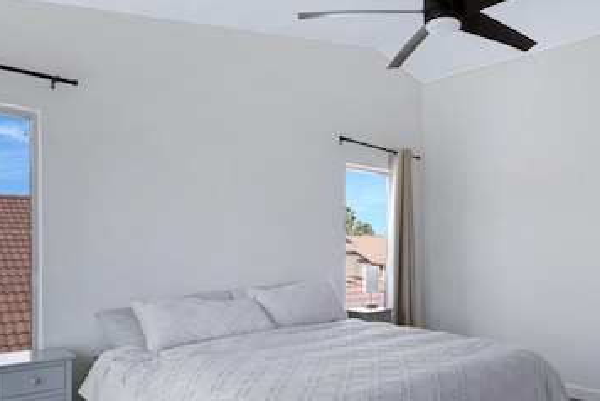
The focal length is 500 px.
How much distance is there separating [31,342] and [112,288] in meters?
0.51

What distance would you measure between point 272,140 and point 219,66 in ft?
2.18

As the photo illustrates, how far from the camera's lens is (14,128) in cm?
317

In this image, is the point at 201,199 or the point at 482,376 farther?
the point at 201,199

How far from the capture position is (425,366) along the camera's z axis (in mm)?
2251

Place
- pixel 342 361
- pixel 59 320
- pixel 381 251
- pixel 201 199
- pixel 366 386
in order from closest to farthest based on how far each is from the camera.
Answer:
1. pixel 366 386
2. pixel 342 361
3. pixel 59 320
4. pixel 201 199
5. pixel 381 251

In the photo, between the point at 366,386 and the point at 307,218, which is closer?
the point at 366,386

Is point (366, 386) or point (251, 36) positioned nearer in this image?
point (366, 386)

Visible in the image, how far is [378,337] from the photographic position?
2993 millimetres

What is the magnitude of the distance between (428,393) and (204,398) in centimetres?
93

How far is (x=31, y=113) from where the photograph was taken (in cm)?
318

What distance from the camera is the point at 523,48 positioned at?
273 centimetres

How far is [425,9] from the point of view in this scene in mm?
2387

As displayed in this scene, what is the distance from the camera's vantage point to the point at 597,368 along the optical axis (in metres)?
3.70

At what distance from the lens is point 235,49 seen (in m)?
4.02

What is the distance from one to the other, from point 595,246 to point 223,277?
9.87 feet

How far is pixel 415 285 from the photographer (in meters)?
4.86

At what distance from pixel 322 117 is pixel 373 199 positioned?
40.5 inches

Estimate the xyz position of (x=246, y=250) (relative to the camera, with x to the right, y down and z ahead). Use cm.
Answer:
(-39, 40, 394)

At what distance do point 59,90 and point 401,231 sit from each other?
303 cm

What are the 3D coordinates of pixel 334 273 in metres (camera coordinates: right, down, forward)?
(0.32, 0.67, 4.45)

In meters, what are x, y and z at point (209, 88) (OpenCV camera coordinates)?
(-0.63, -0.80, 3.88)

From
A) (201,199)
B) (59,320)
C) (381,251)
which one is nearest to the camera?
(59,320)
